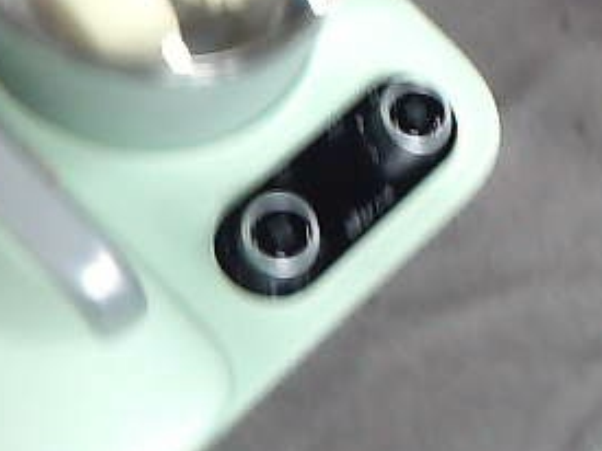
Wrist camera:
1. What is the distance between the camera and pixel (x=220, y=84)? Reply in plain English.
By my estimate, pixel (x=220, y=84) is 14.3 inches from the camera.
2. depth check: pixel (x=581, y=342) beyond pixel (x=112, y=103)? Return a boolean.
True
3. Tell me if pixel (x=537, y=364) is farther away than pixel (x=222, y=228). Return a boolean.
True
